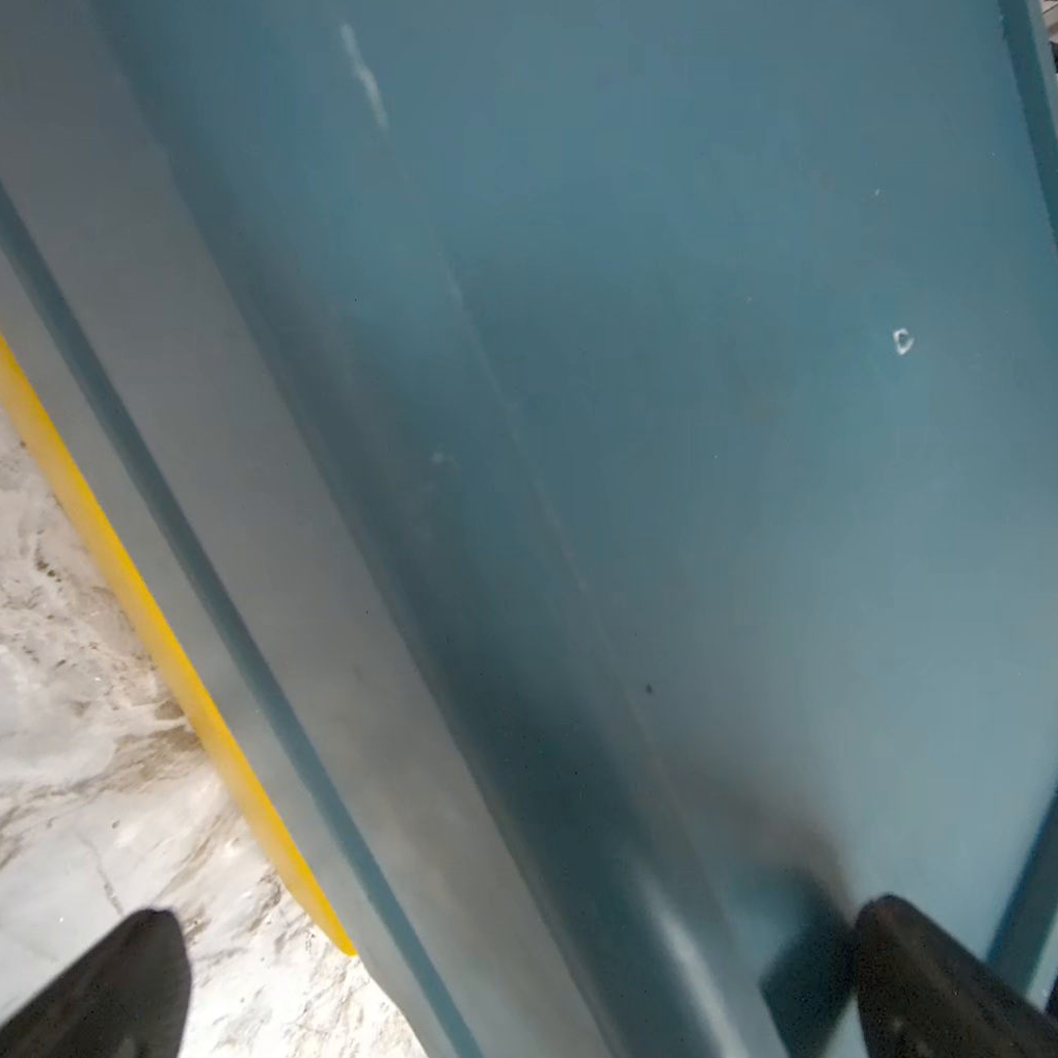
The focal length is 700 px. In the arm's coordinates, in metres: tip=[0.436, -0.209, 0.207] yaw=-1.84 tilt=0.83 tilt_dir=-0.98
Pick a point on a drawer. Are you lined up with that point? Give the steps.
Drawer: at (612, 379)
Spot straight below the gripper: (518, 936)
Offset right in the image ≈ -0.010 m, after correcting for the viewing angle (in raw pixels, the point is right of the landing spot)
Offset up in the image ≈ 0.063 m
Image right, in the arm's axes = (cos(yaw), sin(yaw)) = (cos(-1.84), sin(-1.84)) = (-0.266, -0.964)
Image up, in the arm's axes = (-sin(yaw), cos(yaw)) = (0.964, -0.266)
Move = offset right × image right + offset up × image up = -0.010 × (-0.266, -0.964) + 0.063 × (0.964, -0.266) = (0.063, -0.007) m
Goal = tip + move = (0.436, -0.209) + (0.063, -0.007) = (0.499, -0.216) m
Length of the move = √(0.063² + (-0.007)²) = 0.063 m
Lined up (within 0.02 m)? 0.063 ≥ 0.02, so no
